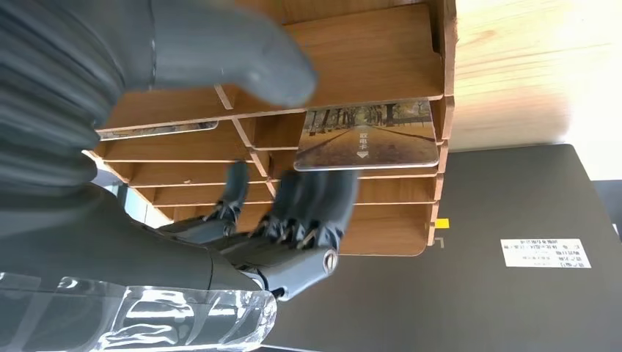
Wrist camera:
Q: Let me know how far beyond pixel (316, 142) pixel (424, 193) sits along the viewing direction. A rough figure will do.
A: 6cm.
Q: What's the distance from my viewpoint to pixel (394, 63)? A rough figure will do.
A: 14cm.
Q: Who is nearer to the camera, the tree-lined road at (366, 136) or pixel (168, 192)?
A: The tree-lined road at (366, 136).
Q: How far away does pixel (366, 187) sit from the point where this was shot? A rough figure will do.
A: 21cm.
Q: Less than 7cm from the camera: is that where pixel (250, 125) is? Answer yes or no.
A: No.
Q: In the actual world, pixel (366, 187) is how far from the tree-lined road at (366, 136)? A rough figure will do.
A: 8cm.
